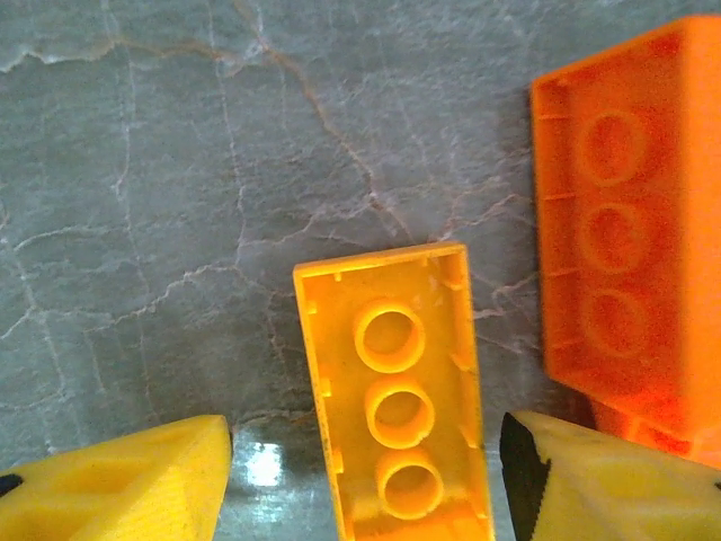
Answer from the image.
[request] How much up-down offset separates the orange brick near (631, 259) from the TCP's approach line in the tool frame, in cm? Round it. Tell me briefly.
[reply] Looks like 4 cm up.
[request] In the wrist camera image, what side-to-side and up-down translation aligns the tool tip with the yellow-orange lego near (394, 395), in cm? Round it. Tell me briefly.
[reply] 1 cm right and 1 cm up, then it's aligned.
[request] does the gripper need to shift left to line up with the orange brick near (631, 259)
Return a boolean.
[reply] false
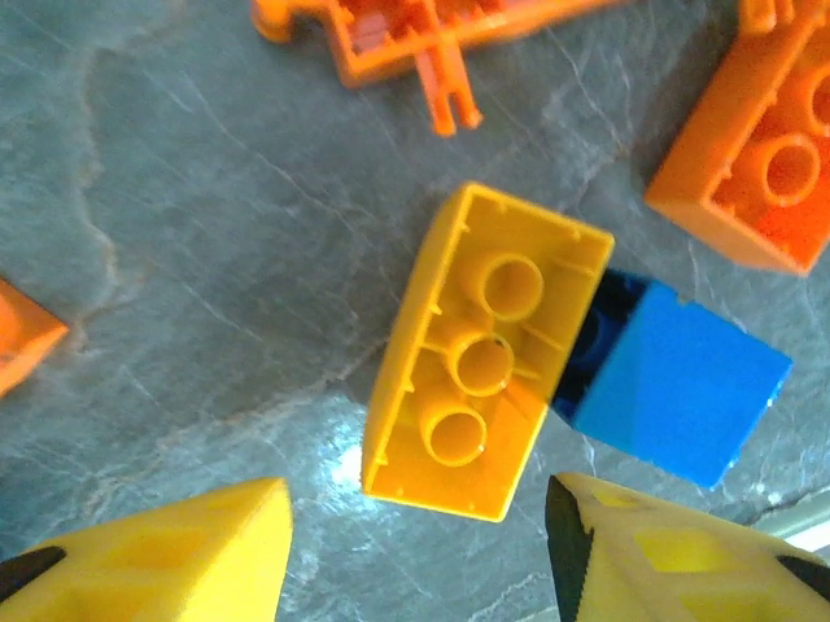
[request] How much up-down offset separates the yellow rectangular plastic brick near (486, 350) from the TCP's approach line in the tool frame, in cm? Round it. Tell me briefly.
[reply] Looks like 2 cm up.
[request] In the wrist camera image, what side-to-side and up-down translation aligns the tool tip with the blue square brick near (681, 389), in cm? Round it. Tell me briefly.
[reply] 5 cm right and 1 cm up, then it's aligned.
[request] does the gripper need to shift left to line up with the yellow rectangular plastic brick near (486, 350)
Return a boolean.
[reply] false
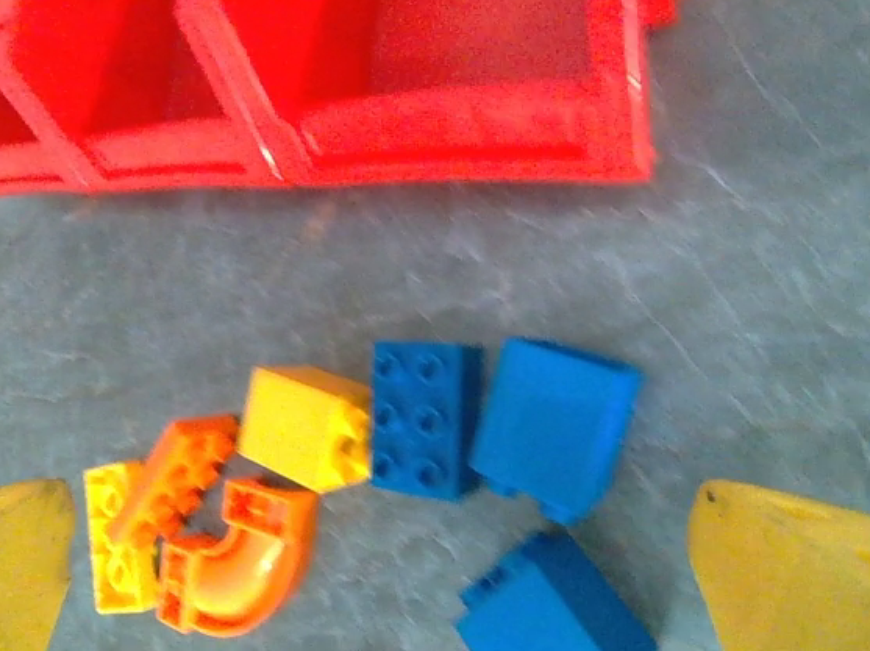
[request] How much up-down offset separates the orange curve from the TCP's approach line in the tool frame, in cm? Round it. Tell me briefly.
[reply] Looks like 12 cm down.
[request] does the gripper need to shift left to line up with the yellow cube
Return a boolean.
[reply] true
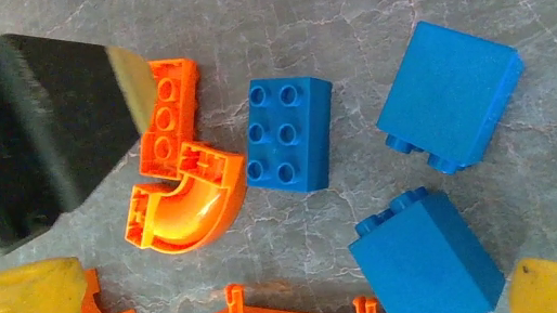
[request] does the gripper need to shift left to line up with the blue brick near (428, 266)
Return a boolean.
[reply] false
